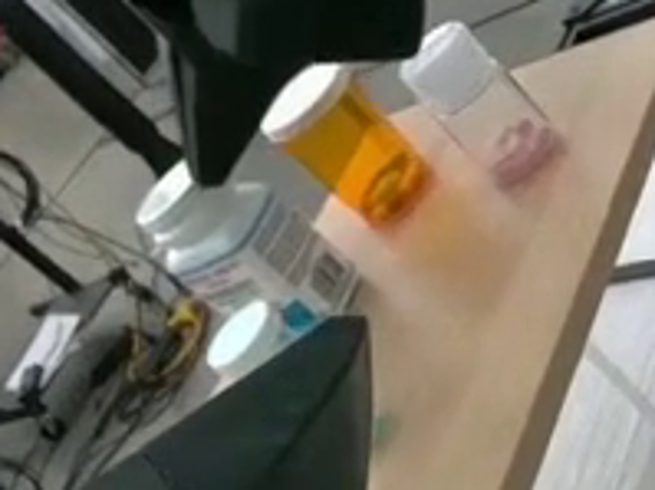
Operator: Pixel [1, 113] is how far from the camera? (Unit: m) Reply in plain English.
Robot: 3.999 m from the camera.
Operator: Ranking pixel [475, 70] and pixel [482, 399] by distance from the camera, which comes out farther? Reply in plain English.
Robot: That's pixel [475, 70].
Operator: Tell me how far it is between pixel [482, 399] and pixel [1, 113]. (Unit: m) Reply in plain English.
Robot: approx 3.886 m
